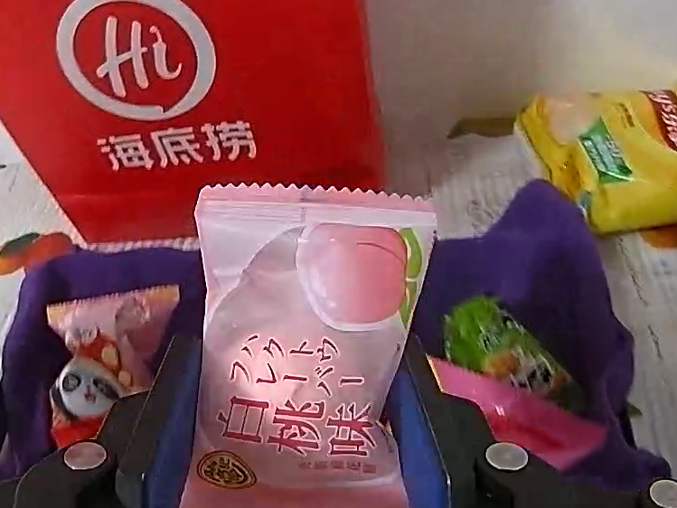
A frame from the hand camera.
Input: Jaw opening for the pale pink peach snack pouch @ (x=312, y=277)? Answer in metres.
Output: 0.041
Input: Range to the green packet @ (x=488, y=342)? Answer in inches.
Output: 9.1
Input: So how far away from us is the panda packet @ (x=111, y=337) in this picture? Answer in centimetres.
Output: 25.8
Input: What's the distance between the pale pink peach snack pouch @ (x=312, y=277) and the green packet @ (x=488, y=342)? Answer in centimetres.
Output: 15.1
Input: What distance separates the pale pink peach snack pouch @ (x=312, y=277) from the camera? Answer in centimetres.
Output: 11.3
